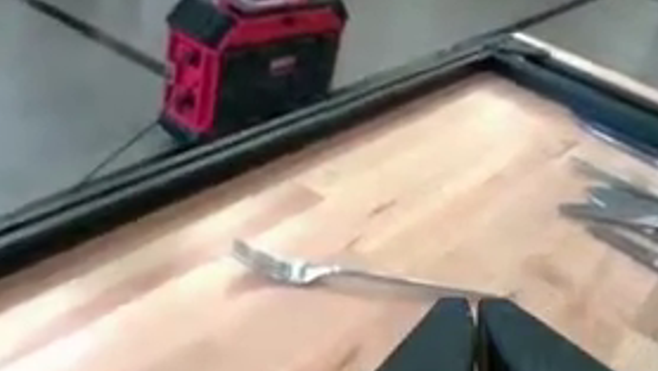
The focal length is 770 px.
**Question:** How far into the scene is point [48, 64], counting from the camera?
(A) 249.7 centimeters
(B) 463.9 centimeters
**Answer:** A

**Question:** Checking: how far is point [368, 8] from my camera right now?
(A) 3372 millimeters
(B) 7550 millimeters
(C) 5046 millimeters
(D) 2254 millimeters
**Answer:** A

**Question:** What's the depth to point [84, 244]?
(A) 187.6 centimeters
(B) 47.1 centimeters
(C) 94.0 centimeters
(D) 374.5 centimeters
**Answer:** B

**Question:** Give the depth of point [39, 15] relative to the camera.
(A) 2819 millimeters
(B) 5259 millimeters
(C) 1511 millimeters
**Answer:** A

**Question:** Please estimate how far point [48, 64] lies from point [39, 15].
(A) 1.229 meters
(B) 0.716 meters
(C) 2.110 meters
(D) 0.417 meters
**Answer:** D

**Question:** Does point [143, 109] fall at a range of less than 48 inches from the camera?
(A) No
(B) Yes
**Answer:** A

